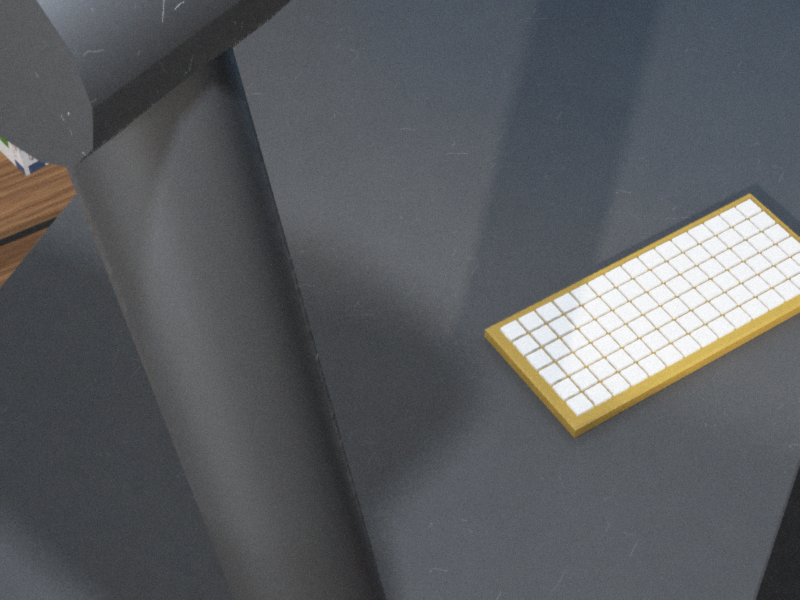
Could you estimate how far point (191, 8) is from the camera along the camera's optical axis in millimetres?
568

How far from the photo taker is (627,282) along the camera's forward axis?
4.450 ft

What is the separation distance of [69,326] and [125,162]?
772mm

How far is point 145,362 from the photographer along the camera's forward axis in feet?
2.336

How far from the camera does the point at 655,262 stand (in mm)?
1371

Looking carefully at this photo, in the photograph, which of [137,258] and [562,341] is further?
[562,341]

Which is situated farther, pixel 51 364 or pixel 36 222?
pixel 36 222

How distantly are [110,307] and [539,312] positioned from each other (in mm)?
382

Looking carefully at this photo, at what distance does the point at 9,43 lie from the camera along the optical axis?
558mm

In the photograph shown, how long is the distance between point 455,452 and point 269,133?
424 mm

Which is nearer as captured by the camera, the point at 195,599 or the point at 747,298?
the point at 195,599

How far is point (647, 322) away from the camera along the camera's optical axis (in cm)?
132.6

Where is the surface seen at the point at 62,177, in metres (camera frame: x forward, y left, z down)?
(1.972, 0.434, -0.158)

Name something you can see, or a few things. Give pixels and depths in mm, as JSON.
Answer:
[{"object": "keyboard", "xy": [655, 314], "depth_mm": 1331}]

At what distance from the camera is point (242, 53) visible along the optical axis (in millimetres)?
1596

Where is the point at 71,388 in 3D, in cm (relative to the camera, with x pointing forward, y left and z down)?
(131.1, 28.1, 7.6)

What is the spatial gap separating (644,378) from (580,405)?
0.206 ft

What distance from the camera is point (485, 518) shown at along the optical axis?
3.995 ft
